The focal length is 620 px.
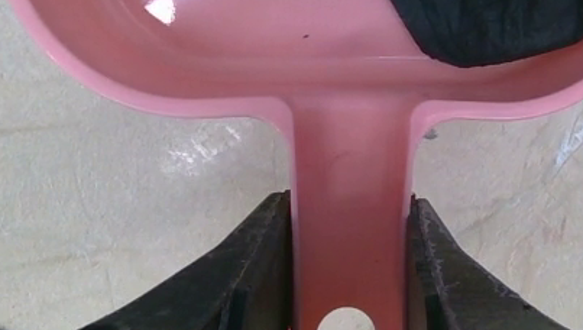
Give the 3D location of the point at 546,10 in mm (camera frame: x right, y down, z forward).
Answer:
(55, -33, 126)

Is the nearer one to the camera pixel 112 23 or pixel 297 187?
pixel 297 187

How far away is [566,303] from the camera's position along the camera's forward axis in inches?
8.06

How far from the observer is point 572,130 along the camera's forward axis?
0.578ft

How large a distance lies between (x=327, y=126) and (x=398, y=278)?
36 mm

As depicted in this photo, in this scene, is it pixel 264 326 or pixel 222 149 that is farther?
pixel 222 149

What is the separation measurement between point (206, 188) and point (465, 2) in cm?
9.6

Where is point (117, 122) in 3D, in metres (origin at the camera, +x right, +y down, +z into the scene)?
(-0.048, -0.013, 0.185)

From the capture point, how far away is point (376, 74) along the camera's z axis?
0.520 feet

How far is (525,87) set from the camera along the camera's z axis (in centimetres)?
12.8

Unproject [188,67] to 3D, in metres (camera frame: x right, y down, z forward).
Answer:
(-0.025, -0.025, 0.159)

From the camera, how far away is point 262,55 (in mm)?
162

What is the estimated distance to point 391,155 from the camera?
0.13 metres

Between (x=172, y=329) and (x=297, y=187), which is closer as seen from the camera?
(x=172, y=329)

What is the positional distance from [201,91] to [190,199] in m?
0.06

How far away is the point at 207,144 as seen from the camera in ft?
0.61

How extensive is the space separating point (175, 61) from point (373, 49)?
50mm

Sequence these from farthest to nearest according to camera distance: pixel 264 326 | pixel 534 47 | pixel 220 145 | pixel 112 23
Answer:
1. pixel 220 145
2. pixel 112 23
3. pixel 534 47
4. pixel 264 326

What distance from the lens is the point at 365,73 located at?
0.16 meters

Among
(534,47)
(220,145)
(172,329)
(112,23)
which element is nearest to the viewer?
(172,329)

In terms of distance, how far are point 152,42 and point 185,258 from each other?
74 mm

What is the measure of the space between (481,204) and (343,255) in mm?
74

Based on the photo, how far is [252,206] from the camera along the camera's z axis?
7.67 inches
